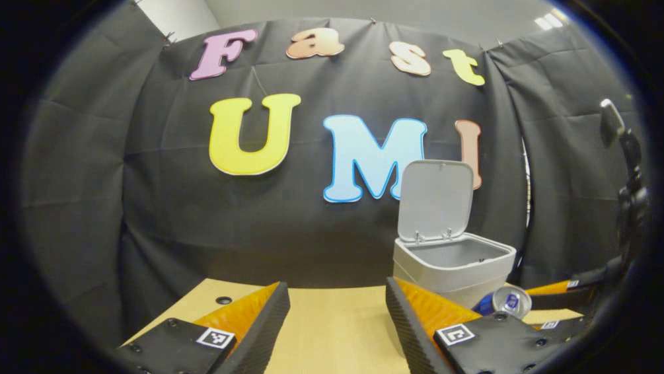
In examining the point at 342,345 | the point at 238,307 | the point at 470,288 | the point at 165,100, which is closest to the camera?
the point at 238,307

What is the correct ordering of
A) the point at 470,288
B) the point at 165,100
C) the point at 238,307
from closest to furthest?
1. the point at 238,307
2. the point at 470,288
3. the point at 165,100

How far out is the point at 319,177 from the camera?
2.420ft

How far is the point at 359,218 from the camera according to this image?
2.437 ft

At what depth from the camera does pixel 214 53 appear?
71.9 centimetres

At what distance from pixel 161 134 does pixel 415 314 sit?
39.57 inches

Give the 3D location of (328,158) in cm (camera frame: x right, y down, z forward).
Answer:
(-1.2, -11.3, 74.3)

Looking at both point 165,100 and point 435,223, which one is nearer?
point 435,223

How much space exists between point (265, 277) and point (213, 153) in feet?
1.84

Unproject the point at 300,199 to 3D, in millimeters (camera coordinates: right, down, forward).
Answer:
(-110, 51, 726)

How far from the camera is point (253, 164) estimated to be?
70.2 centimetres

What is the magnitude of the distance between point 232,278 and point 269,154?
1.845 ft

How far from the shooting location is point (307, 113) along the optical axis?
2.420ft

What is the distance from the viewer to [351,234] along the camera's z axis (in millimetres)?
740

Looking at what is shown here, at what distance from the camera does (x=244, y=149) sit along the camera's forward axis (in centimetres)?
70.9

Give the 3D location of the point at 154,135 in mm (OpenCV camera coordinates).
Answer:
(-758, -255, 647)

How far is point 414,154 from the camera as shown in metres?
0.76

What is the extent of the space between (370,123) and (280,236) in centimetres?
57.8

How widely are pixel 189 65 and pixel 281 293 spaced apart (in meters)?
1.17

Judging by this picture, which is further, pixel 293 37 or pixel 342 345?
pixel 293 37

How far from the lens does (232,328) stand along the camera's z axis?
71 millimetres

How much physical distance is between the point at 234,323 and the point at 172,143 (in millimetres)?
876

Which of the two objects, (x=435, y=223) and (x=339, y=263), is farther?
(x=339, y=263)
